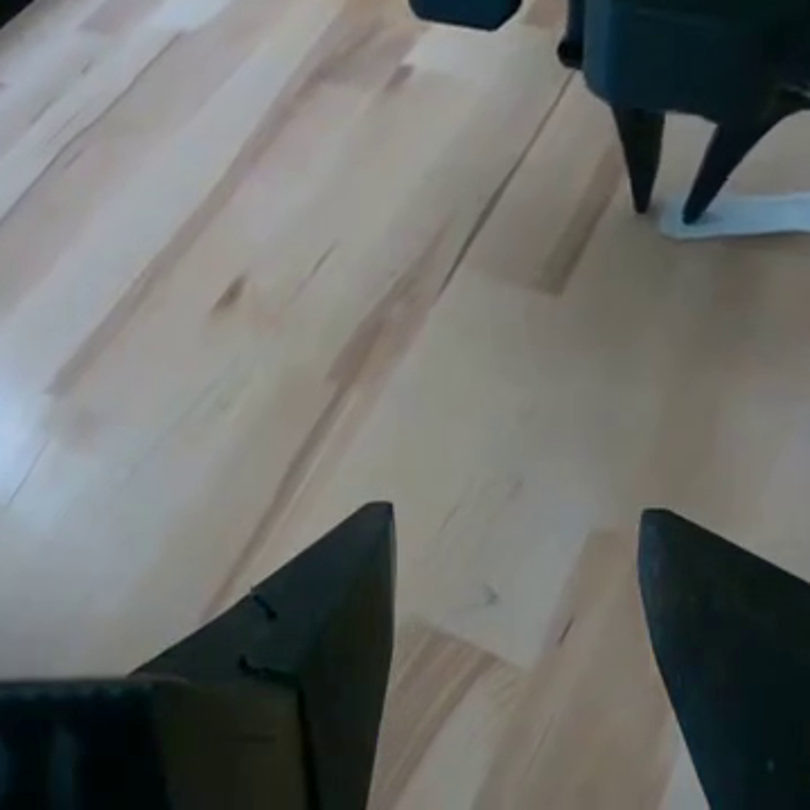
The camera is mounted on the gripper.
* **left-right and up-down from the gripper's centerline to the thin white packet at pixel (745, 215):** 100 millimetres to the right and 30 millimetres up
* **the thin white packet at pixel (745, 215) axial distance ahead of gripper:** 192 millimetres
